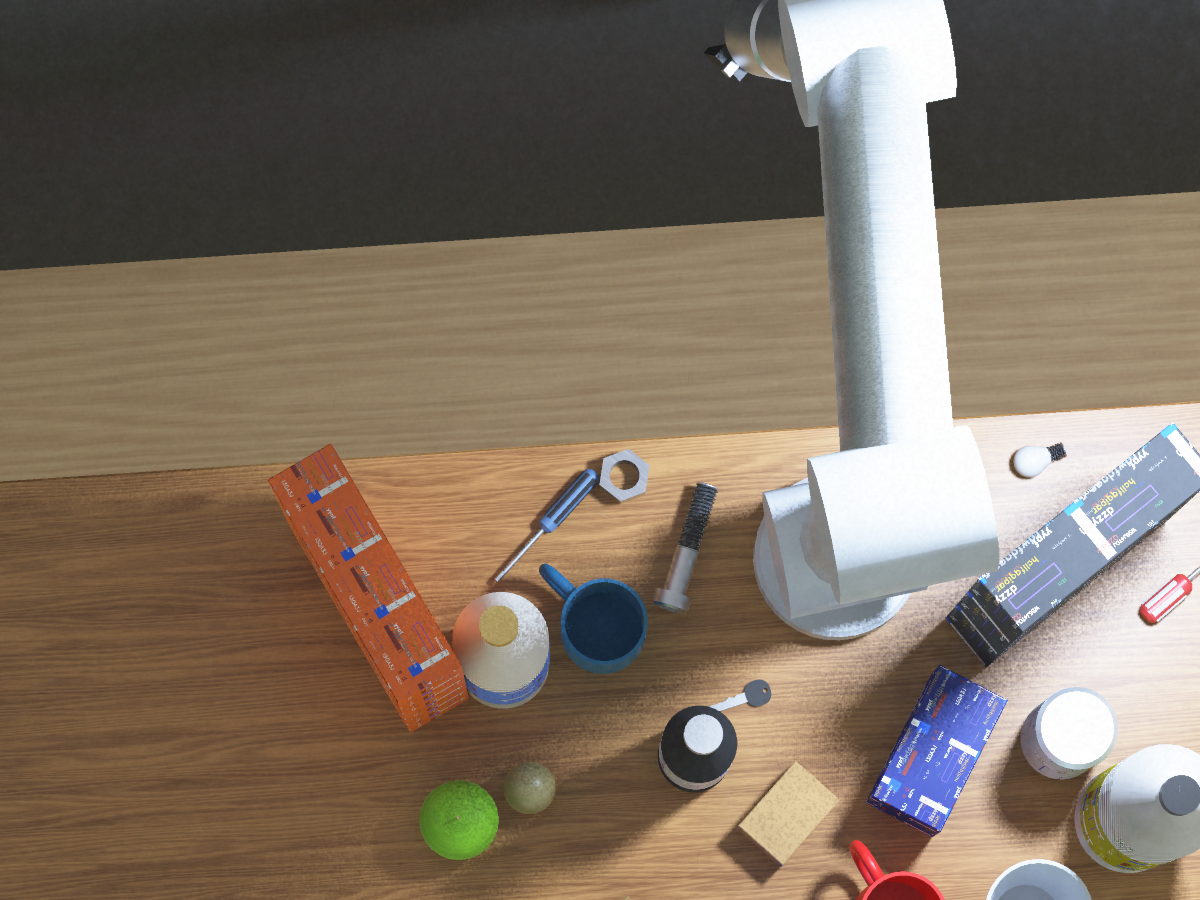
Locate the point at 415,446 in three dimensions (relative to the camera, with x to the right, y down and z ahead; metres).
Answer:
(-0.193, -0.004, 4.562)

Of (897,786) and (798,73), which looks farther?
(897,786)

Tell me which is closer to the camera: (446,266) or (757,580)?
(757,580)

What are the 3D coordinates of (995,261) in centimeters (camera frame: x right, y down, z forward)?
(41.6, -19.8, 459.6)

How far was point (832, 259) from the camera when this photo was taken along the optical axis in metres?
3.135

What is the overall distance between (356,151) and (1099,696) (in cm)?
101.8

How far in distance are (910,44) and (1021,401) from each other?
1401mm

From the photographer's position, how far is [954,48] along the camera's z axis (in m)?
3.875

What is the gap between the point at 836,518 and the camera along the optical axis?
2974mm

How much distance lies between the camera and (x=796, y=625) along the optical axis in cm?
357.9

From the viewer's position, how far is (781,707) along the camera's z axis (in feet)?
11.814

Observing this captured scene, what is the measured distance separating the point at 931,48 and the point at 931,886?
690mm

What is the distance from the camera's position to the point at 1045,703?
11.430 feet

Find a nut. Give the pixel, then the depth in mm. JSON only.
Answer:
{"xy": [629, 460], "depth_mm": 3608}

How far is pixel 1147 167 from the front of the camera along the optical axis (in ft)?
14.643

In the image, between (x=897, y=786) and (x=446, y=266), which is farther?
(x=446, y=266)

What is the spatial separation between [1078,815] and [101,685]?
80.9 cm

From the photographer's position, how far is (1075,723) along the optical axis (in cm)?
347.9

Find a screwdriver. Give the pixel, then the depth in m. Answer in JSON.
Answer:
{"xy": [558, 512], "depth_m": 3.607}
